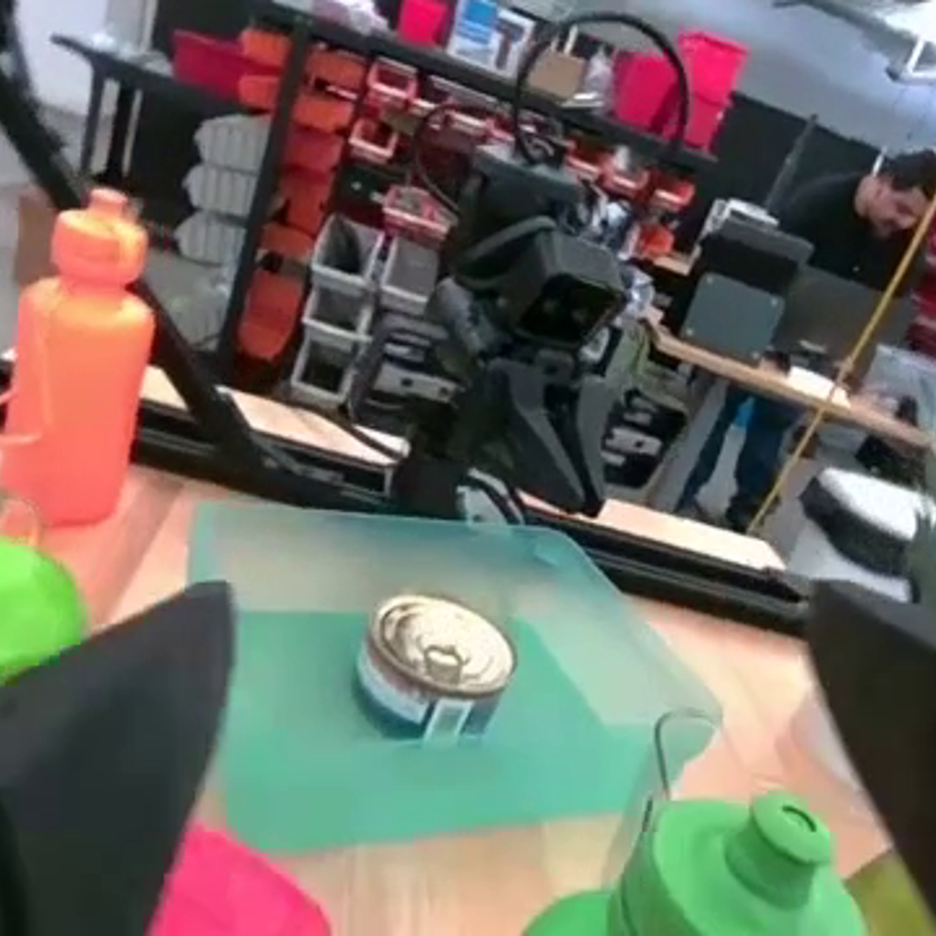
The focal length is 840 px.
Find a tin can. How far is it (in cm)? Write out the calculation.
Position in the image: (438, 653)
Edge pixels: (361, 648), (503, 692)
Span in the image = √((503 - 361)² + (692 - 648)²) = 149 px
True span ≈ 7.6 cm
Depth = focal length × true span / span in the image = 840 × 7.6 / 149 = 42.8 cm
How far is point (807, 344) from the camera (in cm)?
223.5
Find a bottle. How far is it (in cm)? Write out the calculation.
Position in the image: (84, 323)
Edge pixels: (49, 523), (110, 191)
Span in the image = √((110 - 49)² + (523 - 191)²) = 338 px
True span ≈ 19.5 cm
Depth = focal length × true span / span in the image = 840 × 19.5 / 338 = 48.5 cm
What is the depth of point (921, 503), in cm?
51.5
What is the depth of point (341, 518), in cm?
49.0
